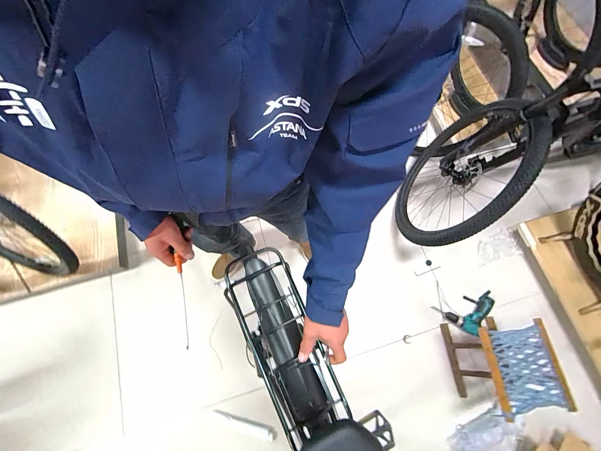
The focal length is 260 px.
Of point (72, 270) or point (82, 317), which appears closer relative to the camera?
point (72, 270)

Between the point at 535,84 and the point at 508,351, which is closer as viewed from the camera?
the point at 508,351

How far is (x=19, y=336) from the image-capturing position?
1.23 metres

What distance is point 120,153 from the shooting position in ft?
0.72

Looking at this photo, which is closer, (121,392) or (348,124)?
(348,124)

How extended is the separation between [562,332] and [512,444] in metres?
0.52

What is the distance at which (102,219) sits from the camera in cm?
130.7

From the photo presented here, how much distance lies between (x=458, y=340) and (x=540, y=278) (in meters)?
0.51

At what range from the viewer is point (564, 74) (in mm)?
1201

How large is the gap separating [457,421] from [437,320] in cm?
38.2

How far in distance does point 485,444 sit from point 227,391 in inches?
40.62

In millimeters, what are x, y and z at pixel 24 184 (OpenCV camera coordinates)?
(-1374, -203, 1310)

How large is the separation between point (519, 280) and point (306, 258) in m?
1.05

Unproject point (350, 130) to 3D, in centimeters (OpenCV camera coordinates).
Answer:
(4.8, -9.1, 25.3)

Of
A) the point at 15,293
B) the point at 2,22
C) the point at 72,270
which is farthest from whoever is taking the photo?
the point at 15,293

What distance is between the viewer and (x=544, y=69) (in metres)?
1.31

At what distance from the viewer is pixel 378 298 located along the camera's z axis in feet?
4.22

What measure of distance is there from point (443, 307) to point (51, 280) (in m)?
1.81

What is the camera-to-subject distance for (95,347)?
118.6cm

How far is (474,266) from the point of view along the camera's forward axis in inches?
50.71

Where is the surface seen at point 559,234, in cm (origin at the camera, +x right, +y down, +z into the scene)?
(119.0, 4.2, 120.9)

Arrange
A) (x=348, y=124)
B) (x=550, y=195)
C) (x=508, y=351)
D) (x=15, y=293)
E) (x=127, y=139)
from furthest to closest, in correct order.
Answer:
(x=550, y=195) → (x=15, y=293) → (x=508, y=351) → (x=348, y=124) → (x=127, y=139)

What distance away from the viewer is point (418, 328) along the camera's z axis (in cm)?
121.3
